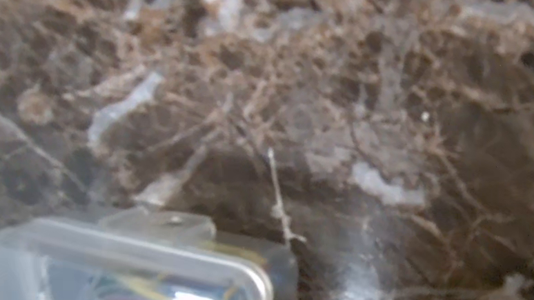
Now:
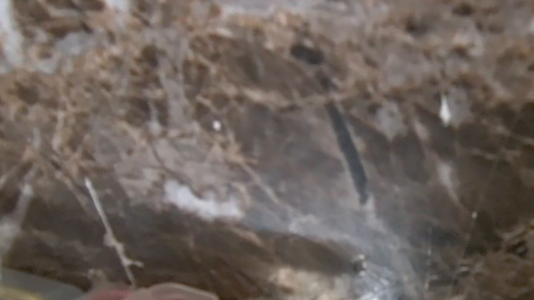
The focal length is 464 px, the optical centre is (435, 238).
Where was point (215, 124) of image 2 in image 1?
[424, 115]
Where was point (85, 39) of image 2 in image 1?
[310, 16]
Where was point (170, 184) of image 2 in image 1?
[359, 165]
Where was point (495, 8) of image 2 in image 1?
out of view
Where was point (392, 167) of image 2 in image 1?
out of view
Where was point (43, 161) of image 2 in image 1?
[227, 125]
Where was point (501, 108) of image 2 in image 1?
out of view
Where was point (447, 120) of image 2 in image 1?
out of view
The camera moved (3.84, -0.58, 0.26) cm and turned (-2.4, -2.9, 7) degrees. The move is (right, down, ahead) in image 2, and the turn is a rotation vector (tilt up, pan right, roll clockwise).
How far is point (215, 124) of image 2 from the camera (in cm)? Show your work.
Same point in image 1: (424, 115)
Lens distortion: small, but non-square pixels can throw off triangulation
Estimated depth ≈ 8.2 cm
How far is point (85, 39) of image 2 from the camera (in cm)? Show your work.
Same point in image 1: (310, 16)
Lens distortion: small, but non-square pixels can throw off triangulation
Estimated depth ≈ 8.1 cm
